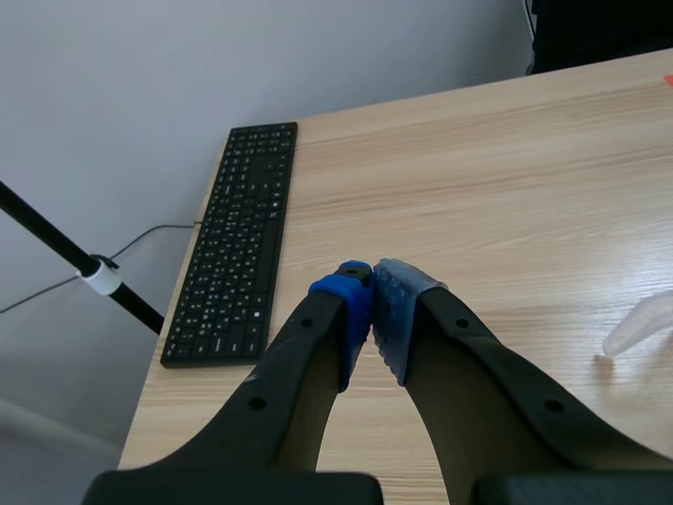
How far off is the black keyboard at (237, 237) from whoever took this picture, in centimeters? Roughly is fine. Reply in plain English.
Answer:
The distance between the lens and the black keyboard at (237, 237) is 52 cm.
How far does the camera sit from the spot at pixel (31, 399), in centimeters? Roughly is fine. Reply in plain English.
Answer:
The estimated depth of the spot at pixel (31, 399) from the camera is 65 cm.
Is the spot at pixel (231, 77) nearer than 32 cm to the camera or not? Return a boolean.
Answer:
false
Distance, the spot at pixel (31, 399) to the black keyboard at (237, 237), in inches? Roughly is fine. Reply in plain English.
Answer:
The spot at pixel (31, 399) and the black keyboard at (237, 237) sit about 18 in from each other.
